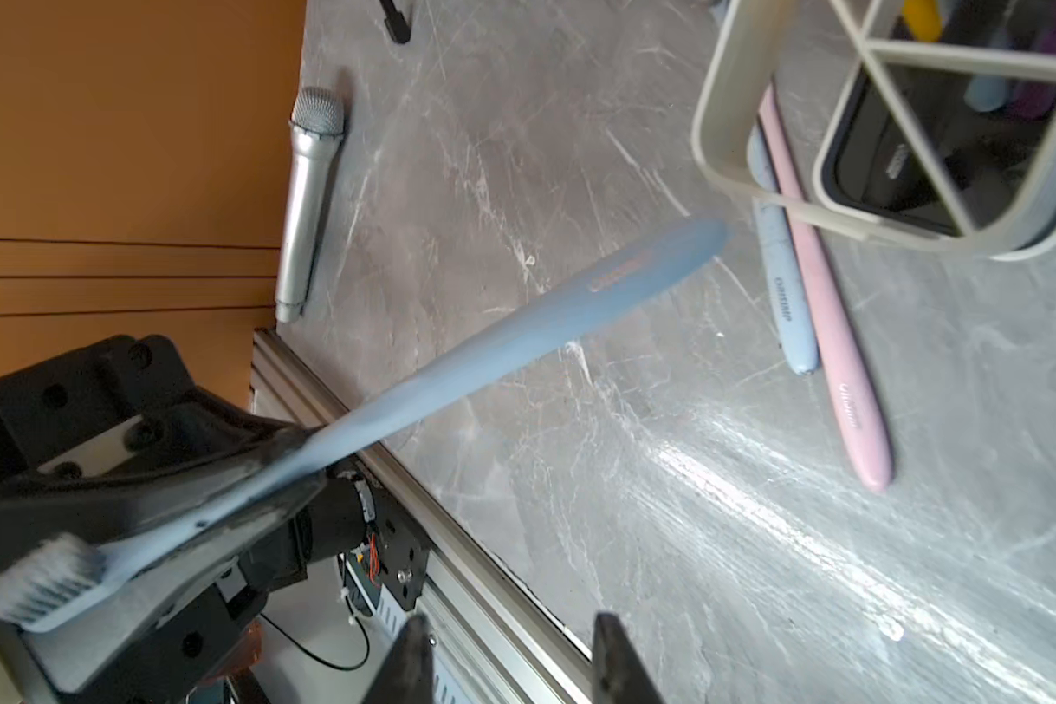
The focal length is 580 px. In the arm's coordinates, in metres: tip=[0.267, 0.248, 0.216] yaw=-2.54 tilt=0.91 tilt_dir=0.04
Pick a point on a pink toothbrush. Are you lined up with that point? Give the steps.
Pink toothbrush: pixel (861, 421)
Where the gripper would land if lowered vertically: (892, 443)
Offset right in the picture ~ -0.011 m
Offset up in the picture ~ 0.007 m
Picture right, in the arm's axes = (cos(yaw), sin(yaw)) = (cos(-2.54), sin(-2.54)) = (-0.824, -0.566)
Picture up, in the arm's axes = (-sin(yaw), cos(yaw)) = (0.566, -0.824)
Move = offset right * picture right + offset up * picture up = -0.011 * (-0.824, -0.566) + 0.007 * (0.566, -0.824) = (0.013, 0.000) m
Goal = tip + move = (0.267, 0.248) + (0.013, 0.000) = (0.280, 0.248) m
Length of the move = sqrt(0.013**2 + 0.000**2) = 0.013 m
Lined up (within 0.02 m)? 0.013 < 0.02, so yes
